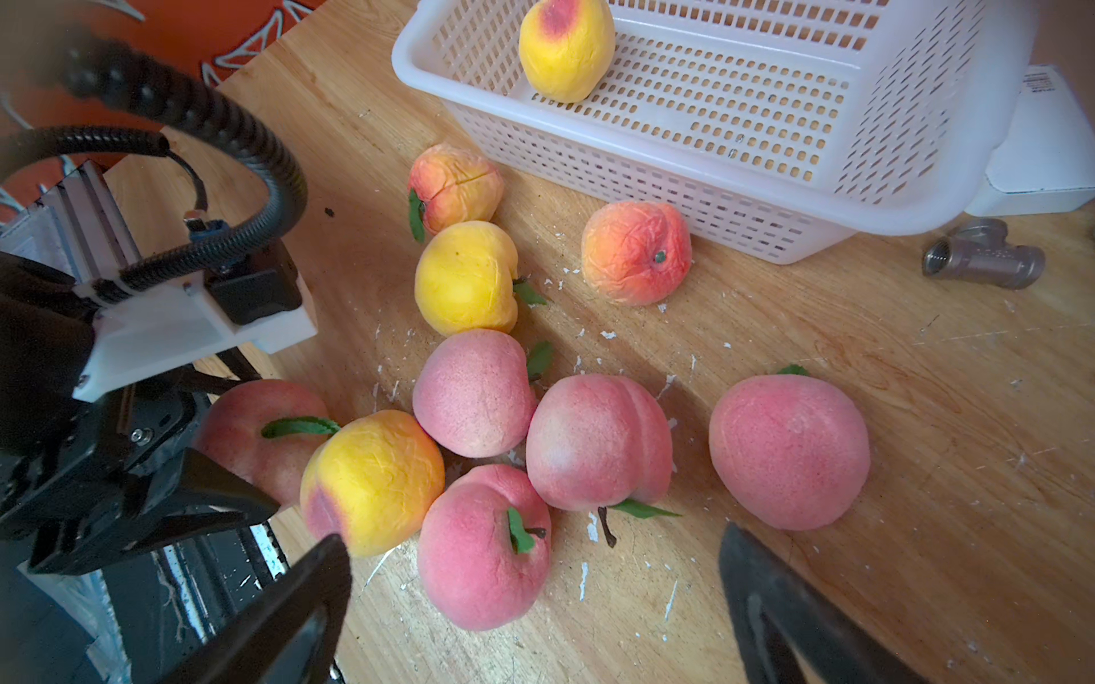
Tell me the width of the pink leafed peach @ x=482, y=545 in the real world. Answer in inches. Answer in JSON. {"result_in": 2.7}
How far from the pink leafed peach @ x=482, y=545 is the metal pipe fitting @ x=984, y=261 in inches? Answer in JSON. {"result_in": 13.3}
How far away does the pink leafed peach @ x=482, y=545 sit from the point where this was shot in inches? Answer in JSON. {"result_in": 7.3}
